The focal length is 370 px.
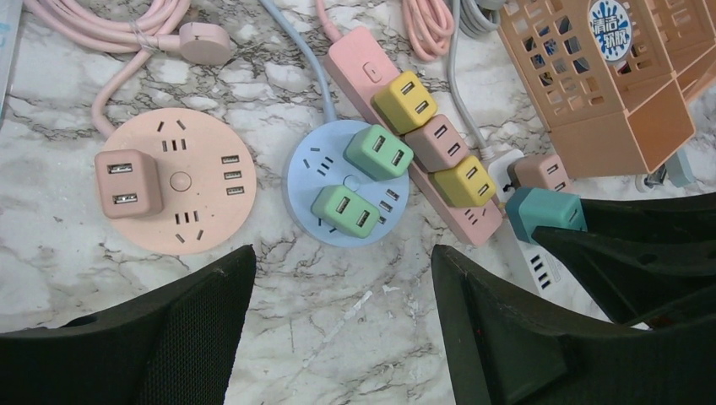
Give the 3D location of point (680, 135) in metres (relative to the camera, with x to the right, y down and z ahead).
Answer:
(0.328, -0.074, 0.371)

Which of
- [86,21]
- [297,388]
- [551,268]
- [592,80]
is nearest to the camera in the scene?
[86,21]

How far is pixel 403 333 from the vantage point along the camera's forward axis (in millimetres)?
359

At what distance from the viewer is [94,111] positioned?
10.27 inches

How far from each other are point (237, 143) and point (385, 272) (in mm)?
178

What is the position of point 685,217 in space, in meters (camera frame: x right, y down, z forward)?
(0.182, 0.006, 0.203)

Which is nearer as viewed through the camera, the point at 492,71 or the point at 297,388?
the point at 297,388

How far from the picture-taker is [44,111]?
261mm

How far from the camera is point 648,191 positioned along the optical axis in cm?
47.2

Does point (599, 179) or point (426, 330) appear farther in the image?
point (599, 179)

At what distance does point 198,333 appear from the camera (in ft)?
0.31

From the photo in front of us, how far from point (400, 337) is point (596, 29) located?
345mm

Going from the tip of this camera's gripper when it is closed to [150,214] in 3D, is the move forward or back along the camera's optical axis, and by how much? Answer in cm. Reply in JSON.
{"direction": "forward", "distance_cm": 8.6}

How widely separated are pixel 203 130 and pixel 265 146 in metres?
0.06

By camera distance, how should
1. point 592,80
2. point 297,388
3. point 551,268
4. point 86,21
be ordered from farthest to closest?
point 551,268
point 592,80
point 297,388
point 86,21

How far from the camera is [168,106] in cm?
28.8

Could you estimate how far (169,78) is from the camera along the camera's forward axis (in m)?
0.29

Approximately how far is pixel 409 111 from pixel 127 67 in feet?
0.70

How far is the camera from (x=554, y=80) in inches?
14.73

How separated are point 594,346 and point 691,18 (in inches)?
20.13

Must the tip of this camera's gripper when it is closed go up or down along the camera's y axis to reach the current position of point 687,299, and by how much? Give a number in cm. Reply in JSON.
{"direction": "down", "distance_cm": 2.7}

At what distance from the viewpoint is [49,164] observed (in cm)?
26.2

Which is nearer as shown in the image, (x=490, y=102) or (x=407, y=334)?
(x=407, y=334)

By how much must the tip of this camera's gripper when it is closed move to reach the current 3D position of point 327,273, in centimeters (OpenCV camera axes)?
(-2.4, 4.2, 18.3)

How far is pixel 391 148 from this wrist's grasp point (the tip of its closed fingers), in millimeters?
139

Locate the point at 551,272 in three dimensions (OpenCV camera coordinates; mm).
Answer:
(200, 69, 381)

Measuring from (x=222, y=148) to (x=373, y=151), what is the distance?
0.11m
